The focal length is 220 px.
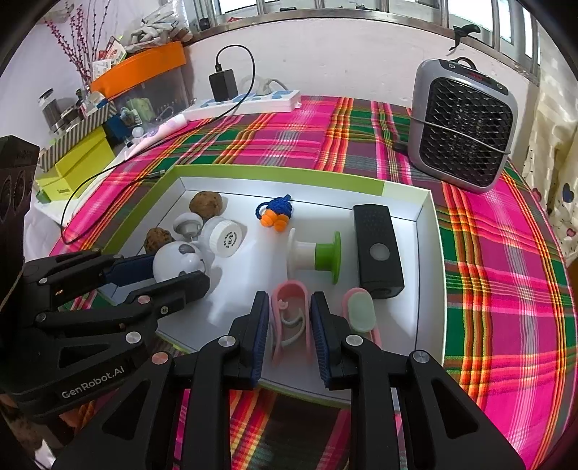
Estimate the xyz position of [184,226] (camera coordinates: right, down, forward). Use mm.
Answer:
(-83, -13, 165)

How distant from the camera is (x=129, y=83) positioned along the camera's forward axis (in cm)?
30.4

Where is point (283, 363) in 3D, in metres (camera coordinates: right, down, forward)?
(-0.002, 0.069, 0.113)

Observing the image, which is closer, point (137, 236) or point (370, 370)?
point (370, 370)

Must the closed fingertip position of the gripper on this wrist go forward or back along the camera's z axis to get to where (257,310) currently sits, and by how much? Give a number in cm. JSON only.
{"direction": "back", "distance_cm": 3.1}

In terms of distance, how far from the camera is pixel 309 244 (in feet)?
0.425

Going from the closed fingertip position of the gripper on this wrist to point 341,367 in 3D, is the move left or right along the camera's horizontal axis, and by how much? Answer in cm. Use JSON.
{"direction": "right", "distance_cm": 1.8}

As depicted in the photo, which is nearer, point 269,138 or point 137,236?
point 137,236

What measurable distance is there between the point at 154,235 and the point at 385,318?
174 millimetres

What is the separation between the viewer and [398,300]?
0.416 ft

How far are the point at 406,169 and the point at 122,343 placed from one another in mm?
273

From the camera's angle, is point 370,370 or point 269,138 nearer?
point 370,370

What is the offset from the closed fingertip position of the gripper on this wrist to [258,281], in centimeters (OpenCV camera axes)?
(-2.1, -1.0, 2.0)

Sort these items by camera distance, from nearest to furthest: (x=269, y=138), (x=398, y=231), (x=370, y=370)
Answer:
(x=370, y=370) → (x=398, y=231) → (x=269, y=138)

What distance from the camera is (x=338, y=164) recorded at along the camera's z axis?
0.225m

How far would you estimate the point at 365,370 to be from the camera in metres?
0.061

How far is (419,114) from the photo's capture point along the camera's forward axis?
159 mm

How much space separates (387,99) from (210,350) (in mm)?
548

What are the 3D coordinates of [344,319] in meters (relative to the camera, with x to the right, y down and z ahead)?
(0.026, 0.035, 0.094)

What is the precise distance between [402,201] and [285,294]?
11.3 centimetres

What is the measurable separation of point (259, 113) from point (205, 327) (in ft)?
1.180

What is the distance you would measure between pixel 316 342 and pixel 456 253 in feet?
0.456

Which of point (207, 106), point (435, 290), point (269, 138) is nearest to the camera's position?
point (435, 290)

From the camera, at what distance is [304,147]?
253 mm

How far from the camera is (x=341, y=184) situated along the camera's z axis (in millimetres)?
162

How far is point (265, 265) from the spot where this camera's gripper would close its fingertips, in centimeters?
3.8

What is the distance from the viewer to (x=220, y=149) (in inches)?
10.85
